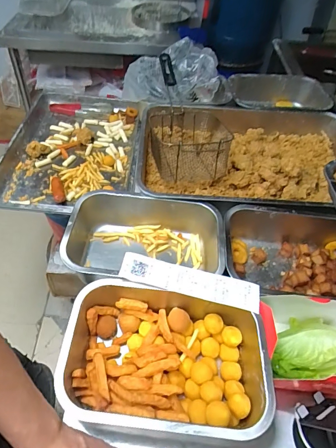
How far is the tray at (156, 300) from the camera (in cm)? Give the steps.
Edges: (56, 365), (271, 365)
Real span ~ 34.8 cm
Span in the image = 271 - 56 = 215 px
Focal length ~ 320 px
Depth = focal length * real span / span in the image = 320 * 34.8 / 215 = 51.8 cm
